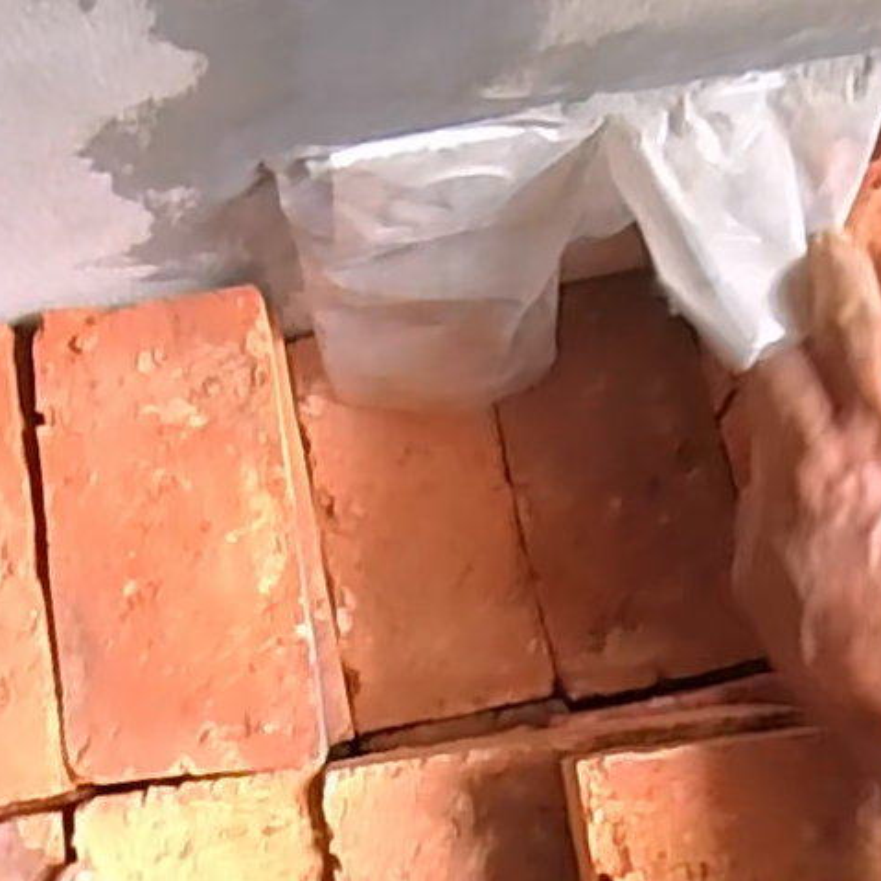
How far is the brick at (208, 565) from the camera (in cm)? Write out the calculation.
Endpoints: (161, 299), (211, 772)
Actual size ≈ 19.5 cm
Size in the image = √((211 - 161)² + (772 - 299)²) = 476 px
Focal length ≈ 1220 px
Depth = focal length · actual size / size in the image = 1220 · 19.5 / 476 = 50.0 cm
